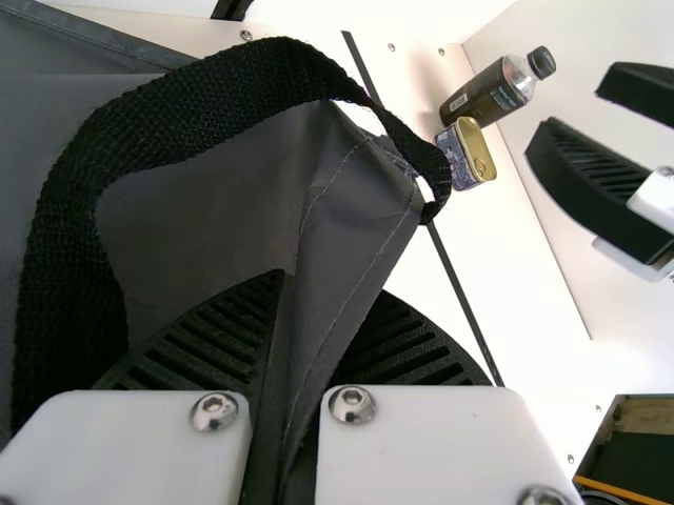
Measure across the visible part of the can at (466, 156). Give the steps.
Real span ≈ 9.2 cm
Edge pixels: (453, 124), (477, 184)
Span in pixels = √((477 - 453)² + (184 - 124)²) = 65 px
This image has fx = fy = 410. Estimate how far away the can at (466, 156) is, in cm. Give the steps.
Depth = focal length × real span / span in pixels = 410 × 9.2 / 65 = 58.0 cm
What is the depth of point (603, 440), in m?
1.864
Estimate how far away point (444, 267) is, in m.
0.536
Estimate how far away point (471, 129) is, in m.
0.582
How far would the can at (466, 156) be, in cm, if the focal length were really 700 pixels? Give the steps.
Depth = focal length × real span / span in pixels = 700 × 9.2 / 65 = 99.1 cm
